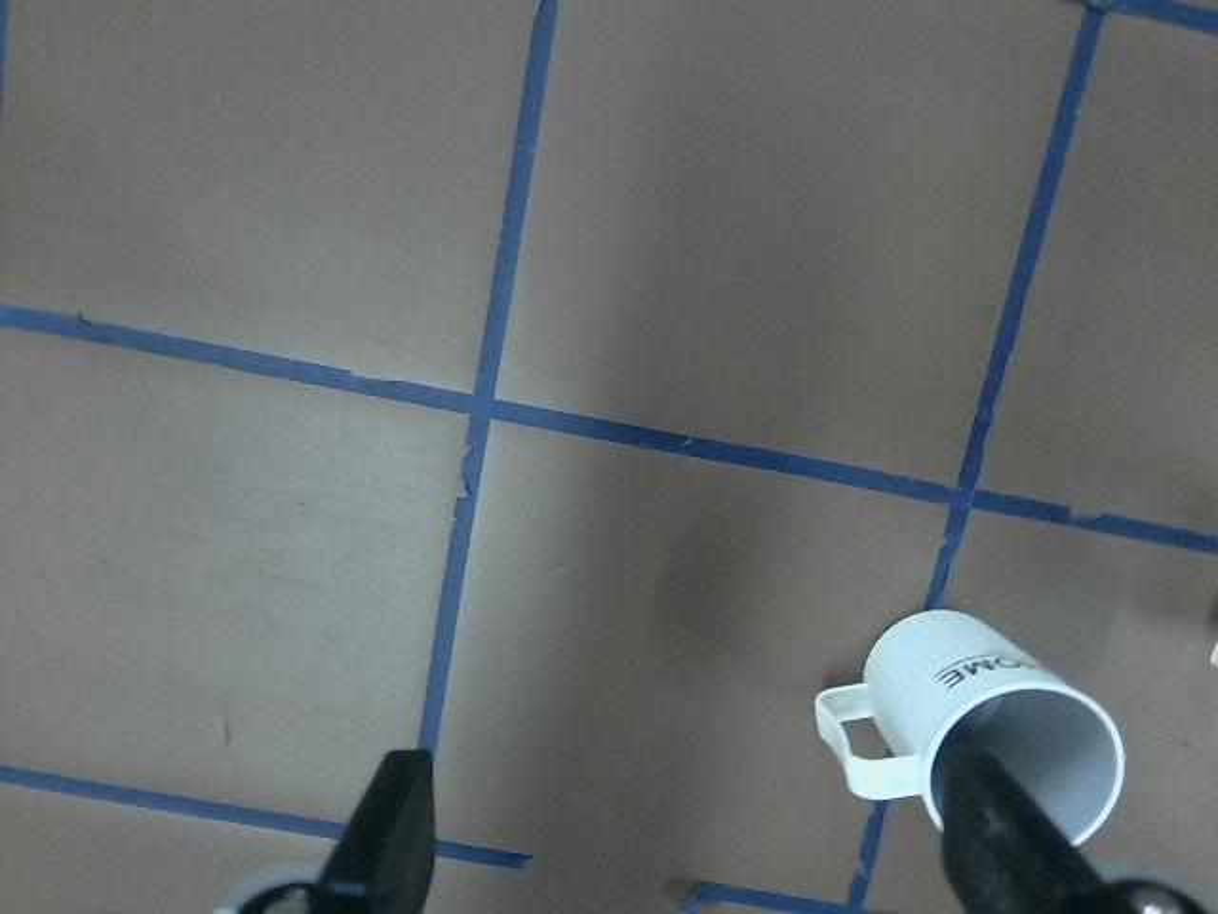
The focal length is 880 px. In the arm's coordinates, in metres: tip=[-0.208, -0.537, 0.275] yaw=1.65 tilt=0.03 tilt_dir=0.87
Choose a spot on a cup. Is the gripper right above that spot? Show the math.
Cup: at (944, 676)
Spot straight below the gripper: (632, 502)
Error right in the image ≈ 0.130 m
Error up in the image ≈ -0.066 m
Image right, in the arm's axes = (cos(yaw), sin(yaw)) = (cos(1.65), sin(1.65)) = (-0.079, 0.997)
Image up, in the arm's axes = (-sin(yaw), cos(yaw)) = (-0.997, -0.079)
Move = error right * image right + error up * image up = 0.130 * (-0.079, 0.997) + (-0.066) * (-0.997, -0.079) = (0.056, 0.135) m
New position = tip + move = (-0.208, -0.537) + (0.056, 0.135) = (-0.152, -0.402) m
Distance to move = sqrt(0.056^2 + 0.135^2) = 0.146 m
Lined up (within 0.02 m)? 0.146 >= 0.02, so no
